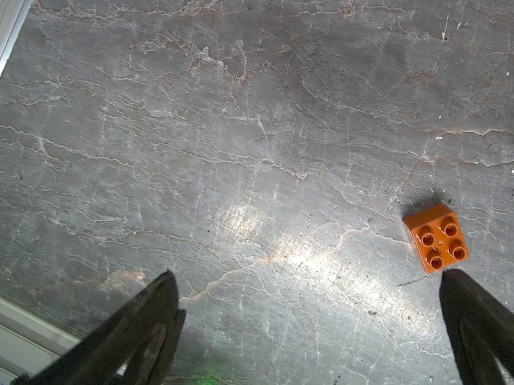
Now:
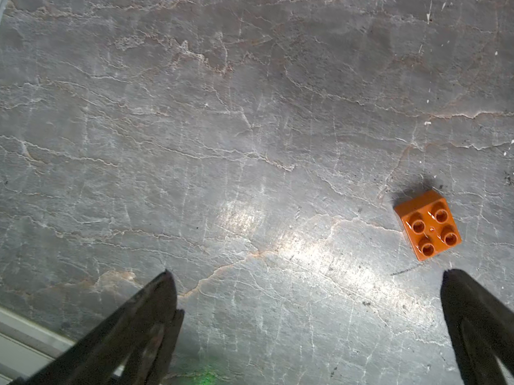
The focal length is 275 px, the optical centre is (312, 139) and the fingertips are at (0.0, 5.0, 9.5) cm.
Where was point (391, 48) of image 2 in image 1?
[406, 64]
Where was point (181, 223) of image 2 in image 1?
[193, 225]
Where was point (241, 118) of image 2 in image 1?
[257, 125]
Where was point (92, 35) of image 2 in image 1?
[114, 37]
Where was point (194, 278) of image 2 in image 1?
[203, 281]
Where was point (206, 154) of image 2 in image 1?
[221, 158]
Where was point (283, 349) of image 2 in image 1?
[288, 355]
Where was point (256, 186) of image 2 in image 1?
[269, 192]
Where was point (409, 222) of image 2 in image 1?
[419, 235]
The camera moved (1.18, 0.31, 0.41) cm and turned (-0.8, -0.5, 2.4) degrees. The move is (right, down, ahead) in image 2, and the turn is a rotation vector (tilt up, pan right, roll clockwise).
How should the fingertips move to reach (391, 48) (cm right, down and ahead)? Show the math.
In image 1: (406, 64)
Lens distortion: small
Without the rotation = (406, 64) rotated by (0.8, 0.5, -2.4) degrees = (406, 56)
Parallax in x = 406 − 391 = 15 px
Pixels from centre = 406 − 312 = 94 px
Depth = (focal length × move right − pixels from centre × move ahead) / parallax = (275 × 1.18 − 94 × 0.41) / 15 = (324.5 − 38.54) / 15 = 285.96 / 15 = 19.1 cm
Right of the camera ≈ 5.5 cm
Down from the camera ≈ -5.9 cm
From the fingertips = (right, down, depth) − fingertips = (5.5, -5.9, 19.1) − (0.0, 5.0, 9.5) = (5.5, -10.9, 9.6) cm
Between the fingers? no
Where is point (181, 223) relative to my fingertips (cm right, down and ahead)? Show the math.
In image 1: (193, 225)
Lens distortion: small
Without the rotation = (193, 225) rotated by (0.8, 0.5, -2.4) degrees = (200, 225)
Parallax in x = 200 − 181 = 19 px
Pixels from centre = 200 − 312 = -112 px
Depth = (focal length × move right − pixels from centre × move ahead) / parallax = (275 × 1.18 − (-112) × 0.41) / 19 = (324.5 − (-45.92)) / 19 = 370.42 / 19 = 19.5 cm
Right of the camera ≈ -9.3 cm
Down from the camera ≈ 5.6 cm
From the fingertips = (right, down, depth) − fingertips = (-9.3, 5.6, 19.5) − (0.0, 5.0, 9.5) = (-9.3, 0.6, 10.0) cm
Between the fingers? no
